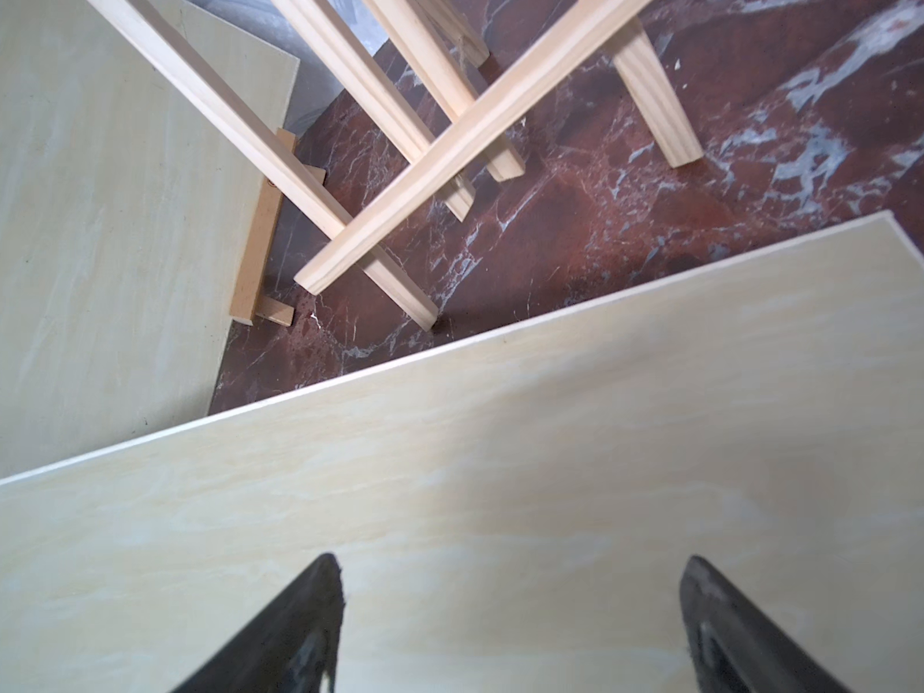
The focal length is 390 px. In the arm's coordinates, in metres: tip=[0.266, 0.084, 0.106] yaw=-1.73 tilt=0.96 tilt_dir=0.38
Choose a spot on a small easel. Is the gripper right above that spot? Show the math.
Small easel: at (252, 304)
Where the gripper would land: (614, 542)
Offset right in the image ≈ -0.337 m
Offset up in the image ≈ 0.172 m
Image right, in the arm's axes = (cos(yaw), sin(yaw)) = (cos(-1.73), sin(-1.73)) = (-0.159, -0.987)
Image up, in the arm's axes = (-sin(yaw), cos(yaw)) = (0.987, -0.159)
Move = offset right × image right + offset up × image up = -0.337 × (-0.159, -0.987) + 0.172 × (0.987, -0.159) = (0.223, 0.305) m
Target = tip + move = (0.266, 0.084) + (0.223, 0.305) = (0.489, 0.389) m
Distance to move = √(0.223² + 0.305²) = 0.378 m
Lined up (within 0.02 m)? 0.378 ≥ 0.02, so no
